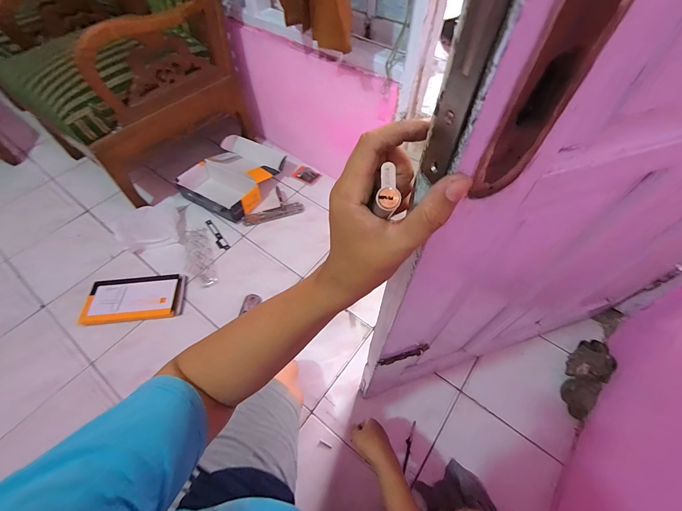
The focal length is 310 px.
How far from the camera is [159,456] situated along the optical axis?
26.3cm

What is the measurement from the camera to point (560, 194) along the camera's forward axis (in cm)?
27.4

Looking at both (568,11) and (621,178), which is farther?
(621,178)

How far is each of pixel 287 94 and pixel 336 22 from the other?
50.4cm

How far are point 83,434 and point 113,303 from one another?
946mm

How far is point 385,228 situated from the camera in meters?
0.217

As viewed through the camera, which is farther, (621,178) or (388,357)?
(388,357)

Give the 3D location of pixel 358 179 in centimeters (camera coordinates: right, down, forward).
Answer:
(1.2, -5.2, 21.0)

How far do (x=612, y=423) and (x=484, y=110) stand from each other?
96.0cm

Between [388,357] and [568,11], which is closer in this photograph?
[568,11]

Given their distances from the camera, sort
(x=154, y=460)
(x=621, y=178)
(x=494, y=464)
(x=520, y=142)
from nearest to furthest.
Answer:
(x=520, y=142) < (x=154, y=460) < (x=621, y=178) < (x=494, y=464)

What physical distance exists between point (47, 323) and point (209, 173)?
766mm

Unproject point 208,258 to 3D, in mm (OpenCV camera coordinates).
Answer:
(-489, 12, 1127)

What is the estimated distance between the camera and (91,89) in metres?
0.925

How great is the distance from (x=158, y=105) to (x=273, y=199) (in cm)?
51.0

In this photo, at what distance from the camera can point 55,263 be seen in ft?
3.912

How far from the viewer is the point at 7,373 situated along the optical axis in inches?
37.90

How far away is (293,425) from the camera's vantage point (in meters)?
0.655

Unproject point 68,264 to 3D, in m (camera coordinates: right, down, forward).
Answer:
(-1.057, 0.034, 1.189)

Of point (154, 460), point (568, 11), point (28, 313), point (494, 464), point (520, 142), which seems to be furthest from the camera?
point (28, 313)

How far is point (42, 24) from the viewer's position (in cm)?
117.0

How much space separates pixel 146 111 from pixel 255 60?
46.8cm

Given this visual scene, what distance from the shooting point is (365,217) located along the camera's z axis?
216 mm
